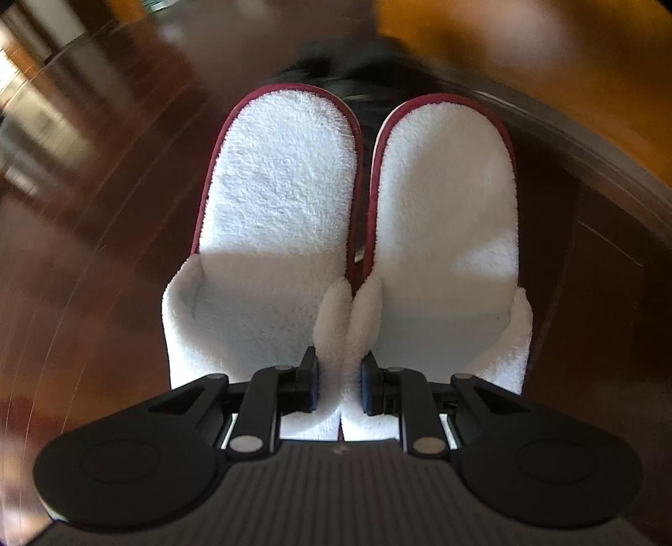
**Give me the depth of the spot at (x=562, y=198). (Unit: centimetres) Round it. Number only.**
33

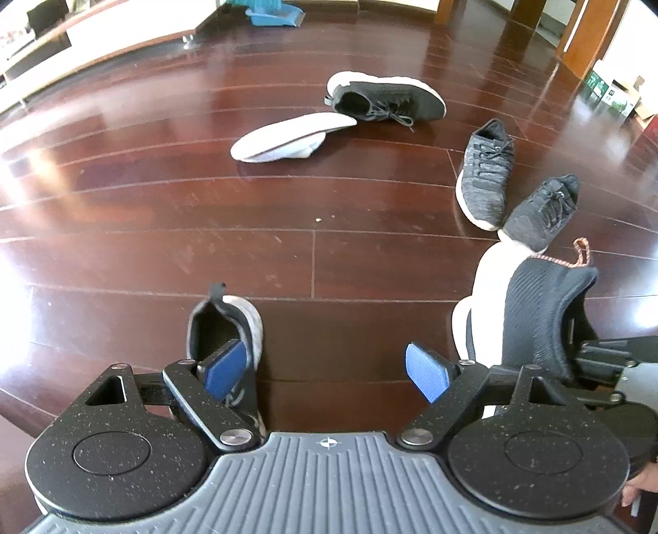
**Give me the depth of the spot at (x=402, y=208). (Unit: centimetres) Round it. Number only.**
53

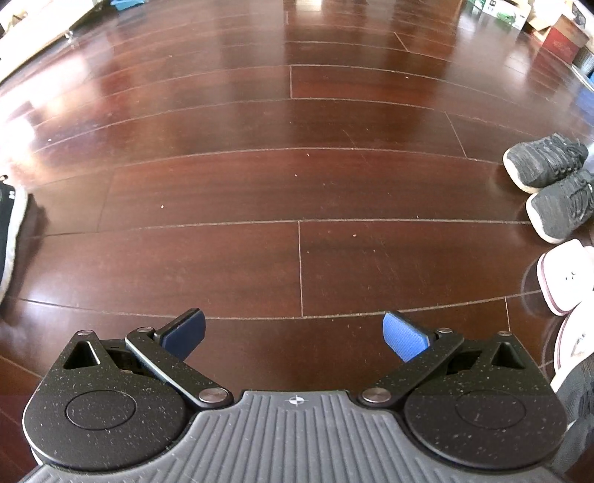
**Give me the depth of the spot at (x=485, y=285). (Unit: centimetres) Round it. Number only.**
32

